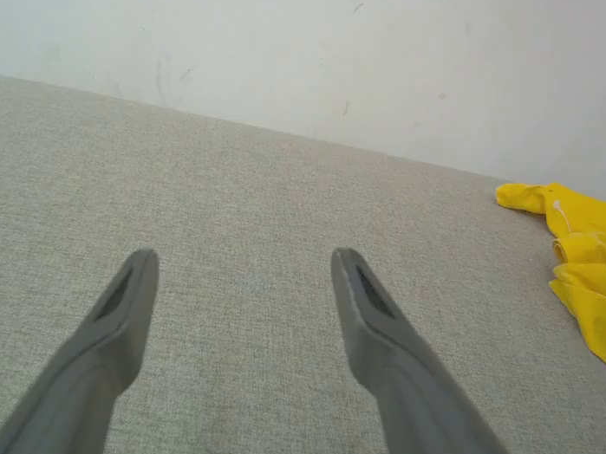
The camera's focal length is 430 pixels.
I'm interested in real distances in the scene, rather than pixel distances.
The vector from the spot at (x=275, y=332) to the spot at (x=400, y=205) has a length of 18.2 centimeters.
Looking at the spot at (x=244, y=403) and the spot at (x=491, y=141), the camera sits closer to the spot at (x=244, y=403).
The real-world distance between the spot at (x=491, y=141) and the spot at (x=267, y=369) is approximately 57.6 centimeters.
